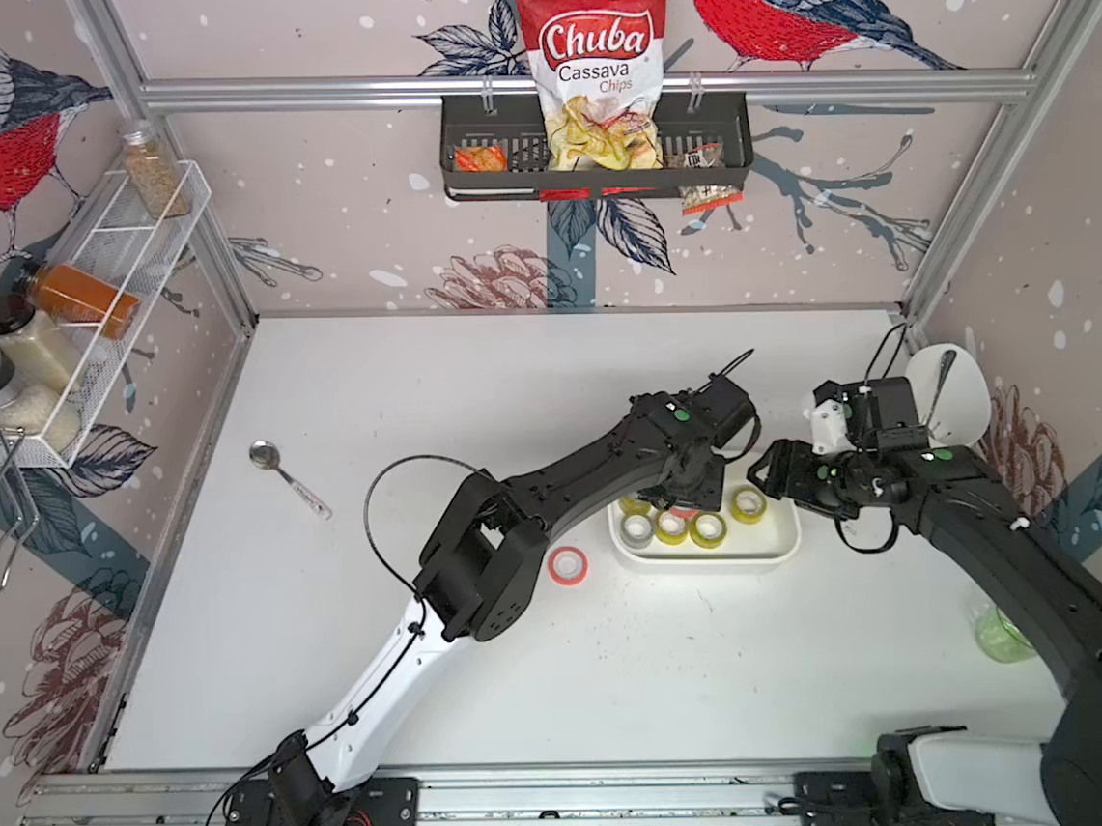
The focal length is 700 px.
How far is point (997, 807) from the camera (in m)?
0.545
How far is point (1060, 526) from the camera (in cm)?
93.4
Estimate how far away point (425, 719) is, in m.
0.810
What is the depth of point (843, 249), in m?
1.209
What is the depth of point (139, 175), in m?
0.859
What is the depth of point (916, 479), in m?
0.593
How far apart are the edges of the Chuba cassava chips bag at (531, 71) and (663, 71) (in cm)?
15.9
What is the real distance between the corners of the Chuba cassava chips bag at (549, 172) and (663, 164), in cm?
14.5
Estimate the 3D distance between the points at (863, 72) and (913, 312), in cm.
46.9
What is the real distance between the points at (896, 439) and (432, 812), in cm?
62.0
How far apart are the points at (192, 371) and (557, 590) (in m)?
0.707
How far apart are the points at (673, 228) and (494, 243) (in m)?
0.303
